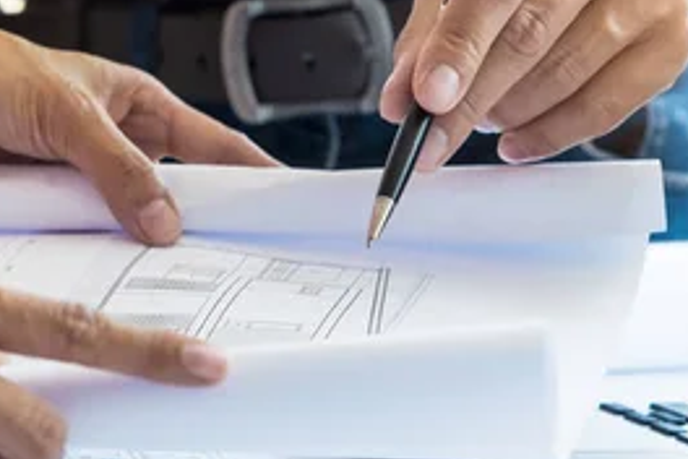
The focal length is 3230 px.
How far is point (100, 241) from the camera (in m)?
1.270
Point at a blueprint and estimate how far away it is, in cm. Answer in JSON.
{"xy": [282, 296], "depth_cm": 119.3}
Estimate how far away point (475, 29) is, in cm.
123.8
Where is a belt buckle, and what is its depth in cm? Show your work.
Position in the image: (303, 6)
Edges: (222, 69), (392, 35)
Size in pixels = sqrt((392 - 222)^2 + (69 - 35)^2) = 173 px
Actual size ≈ 8.0 cm
Distance = focal length * actual size / size in pixels = 3230 * 8.0 / 173 = 149.4 cm
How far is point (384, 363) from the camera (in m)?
1.048
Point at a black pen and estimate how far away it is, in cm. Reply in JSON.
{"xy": [415, 113], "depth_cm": 124.5}
